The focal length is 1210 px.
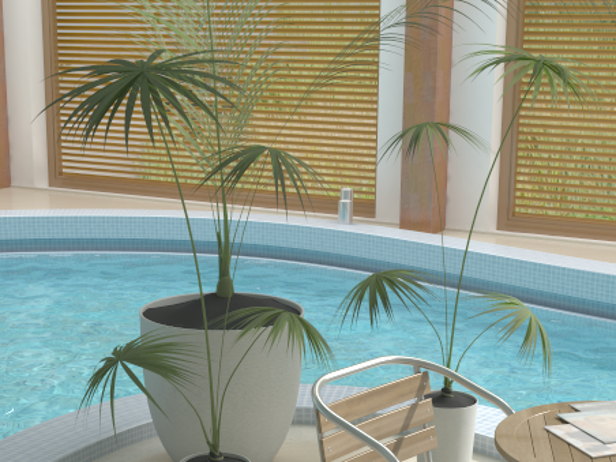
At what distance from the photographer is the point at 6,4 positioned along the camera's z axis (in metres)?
12.5

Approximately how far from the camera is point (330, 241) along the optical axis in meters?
10.1

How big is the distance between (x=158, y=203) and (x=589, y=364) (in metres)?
5.59

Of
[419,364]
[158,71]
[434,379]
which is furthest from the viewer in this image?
[434,379]

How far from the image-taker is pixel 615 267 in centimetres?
856

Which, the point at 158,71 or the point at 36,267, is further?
the point at 36,267

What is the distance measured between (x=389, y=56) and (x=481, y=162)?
1231 mm

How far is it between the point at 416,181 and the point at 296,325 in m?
6.17

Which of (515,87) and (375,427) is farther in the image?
(515,87)

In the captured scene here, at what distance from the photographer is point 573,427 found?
10.6 ft

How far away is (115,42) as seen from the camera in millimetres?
12527

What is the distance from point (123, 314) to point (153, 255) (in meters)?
2.14

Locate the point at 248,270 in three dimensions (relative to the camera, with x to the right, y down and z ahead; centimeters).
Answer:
(-49, 33, 999)

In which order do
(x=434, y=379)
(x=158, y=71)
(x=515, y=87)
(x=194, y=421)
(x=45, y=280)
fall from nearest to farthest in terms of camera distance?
(x=158, y=71) < (x=194, y=421) < (x=434, y=379) < (x=45, y=280) < (x=515, y=87)

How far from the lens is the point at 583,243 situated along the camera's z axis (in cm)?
990

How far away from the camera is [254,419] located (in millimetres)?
4627

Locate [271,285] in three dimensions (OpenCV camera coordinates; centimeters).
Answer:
(-28, 43, 944)

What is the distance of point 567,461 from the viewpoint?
2.99 metres

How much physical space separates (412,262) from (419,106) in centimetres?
139

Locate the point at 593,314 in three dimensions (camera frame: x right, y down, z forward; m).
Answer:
(2.02, 0.59, 8.59)

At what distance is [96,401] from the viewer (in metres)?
6.52

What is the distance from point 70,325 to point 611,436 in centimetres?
556

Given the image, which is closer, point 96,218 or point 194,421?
point 194,421
